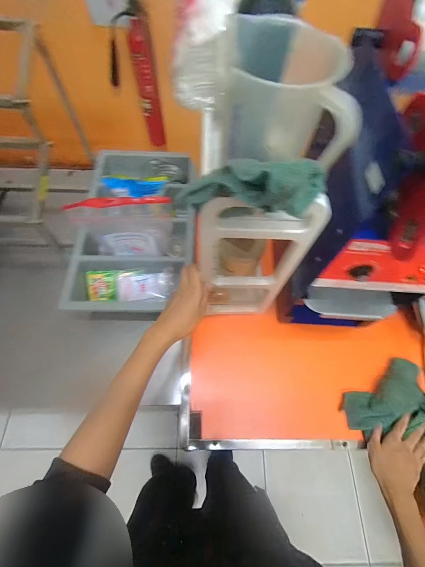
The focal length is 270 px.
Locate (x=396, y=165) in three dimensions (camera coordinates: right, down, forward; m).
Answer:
(0.194, -0.124, 0.281)

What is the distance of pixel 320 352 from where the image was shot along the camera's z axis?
0.746 meters

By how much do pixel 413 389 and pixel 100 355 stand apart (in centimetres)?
83.5

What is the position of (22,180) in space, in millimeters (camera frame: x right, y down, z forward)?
(-618, -336, 868)

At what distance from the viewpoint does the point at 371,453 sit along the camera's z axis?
19.23 inches

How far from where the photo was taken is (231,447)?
0.521 meters

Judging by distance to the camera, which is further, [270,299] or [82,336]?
[82,336]

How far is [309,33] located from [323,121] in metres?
0.097

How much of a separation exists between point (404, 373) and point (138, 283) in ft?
1.975

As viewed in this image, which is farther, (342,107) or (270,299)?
(270,299)

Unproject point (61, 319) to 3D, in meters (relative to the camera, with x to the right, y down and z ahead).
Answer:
(-0.433, 0.103, 0.765)

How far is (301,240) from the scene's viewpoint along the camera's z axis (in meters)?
0.348

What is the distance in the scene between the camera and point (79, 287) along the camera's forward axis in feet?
2.043

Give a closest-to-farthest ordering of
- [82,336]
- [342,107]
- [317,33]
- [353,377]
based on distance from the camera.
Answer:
1. [342,107]
2. [317,33]
3. [353,377]
4. [82,336]

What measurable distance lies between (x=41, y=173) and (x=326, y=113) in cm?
52.6

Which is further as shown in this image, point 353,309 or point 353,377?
point 353,377

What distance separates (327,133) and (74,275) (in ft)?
1.856

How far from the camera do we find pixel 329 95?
23.2cm

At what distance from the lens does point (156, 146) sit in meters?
1.687

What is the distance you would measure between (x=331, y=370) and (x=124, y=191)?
704 millimetres

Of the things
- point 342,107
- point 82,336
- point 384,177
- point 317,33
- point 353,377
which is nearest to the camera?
point 342,107

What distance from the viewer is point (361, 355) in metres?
0.697

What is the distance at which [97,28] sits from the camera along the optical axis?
1269 millimetres
